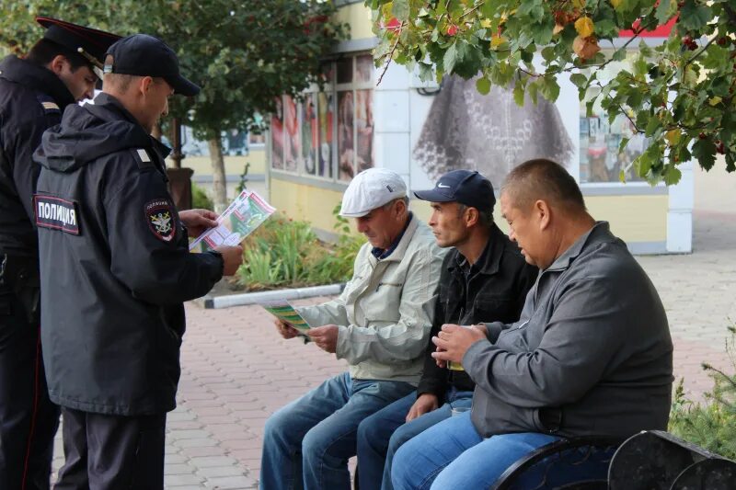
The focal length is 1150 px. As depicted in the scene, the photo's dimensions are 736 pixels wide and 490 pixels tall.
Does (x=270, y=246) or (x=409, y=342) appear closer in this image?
(x=409, y=342)

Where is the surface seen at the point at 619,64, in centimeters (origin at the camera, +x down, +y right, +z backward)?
(-68, 95, -437)

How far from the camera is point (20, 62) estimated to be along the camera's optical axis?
4.82 metres

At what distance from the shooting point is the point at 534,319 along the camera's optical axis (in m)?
3.73

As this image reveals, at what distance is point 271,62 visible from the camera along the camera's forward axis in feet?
46.1

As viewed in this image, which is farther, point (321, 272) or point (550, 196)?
point (321, 272)

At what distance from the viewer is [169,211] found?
12.4ft

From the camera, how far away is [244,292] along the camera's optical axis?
12422 millimetres

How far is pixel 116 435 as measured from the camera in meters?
3.83

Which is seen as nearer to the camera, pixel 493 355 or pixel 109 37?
pixel 493 355

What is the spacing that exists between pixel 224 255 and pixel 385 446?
1009mm

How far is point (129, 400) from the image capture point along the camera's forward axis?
3.77 meters

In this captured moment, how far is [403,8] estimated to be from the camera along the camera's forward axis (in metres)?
3.79

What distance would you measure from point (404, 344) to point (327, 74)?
1248cm

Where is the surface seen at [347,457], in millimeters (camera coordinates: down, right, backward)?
(842, -82, -4566)

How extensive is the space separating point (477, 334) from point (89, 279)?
50.6 inches

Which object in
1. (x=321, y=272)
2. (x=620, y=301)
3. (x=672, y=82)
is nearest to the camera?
(x=620, y=301)

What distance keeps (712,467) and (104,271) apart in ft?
6.50

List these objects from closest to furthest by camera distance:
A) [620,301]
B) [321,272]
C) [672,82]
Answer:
1. [620,301]
2. [672,82]
3. [321,272]

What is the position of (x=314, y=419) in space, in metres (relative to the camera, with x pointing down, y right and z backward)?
(0.72, -0.22, -4.75)

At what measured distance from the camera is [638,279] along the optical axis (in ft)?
11.5

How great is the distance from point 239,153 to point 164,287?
2908 cm

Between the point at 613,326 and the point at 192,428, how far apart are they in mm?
4046
